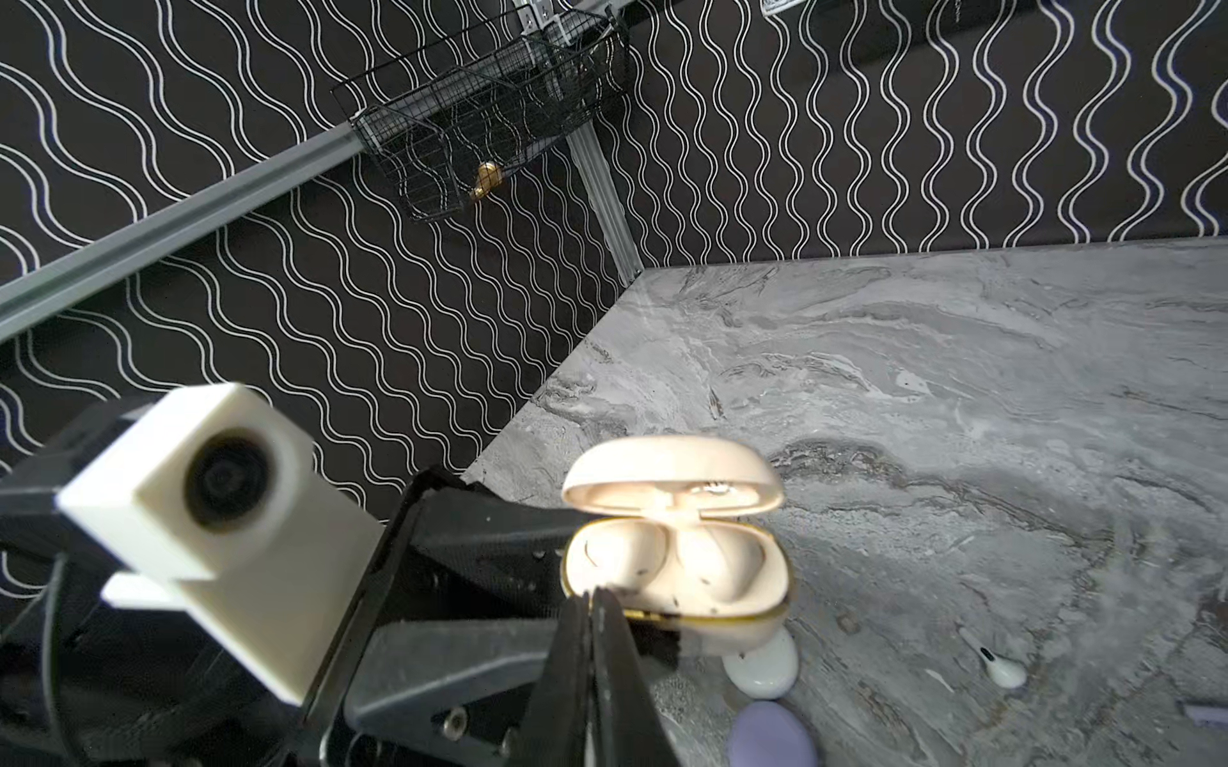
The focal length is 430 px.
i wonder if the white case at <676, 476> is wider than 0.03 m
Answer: yes
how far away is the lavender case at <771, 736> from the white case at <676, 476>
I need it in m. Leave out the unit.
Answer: 0.253
